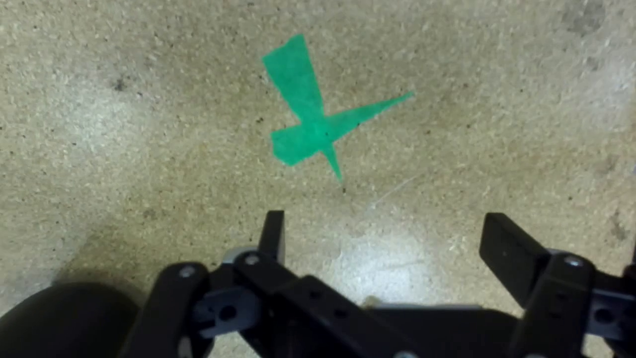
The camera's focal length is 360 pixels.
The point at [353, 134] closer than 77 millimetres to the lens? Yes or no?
no
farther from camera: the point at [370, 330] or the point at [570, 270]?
point at [570, 270]
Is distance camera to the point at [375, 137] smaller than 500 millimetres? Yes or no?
yes
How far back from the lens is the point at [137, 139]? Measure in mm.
191
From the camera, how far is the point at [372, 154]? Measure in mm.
195
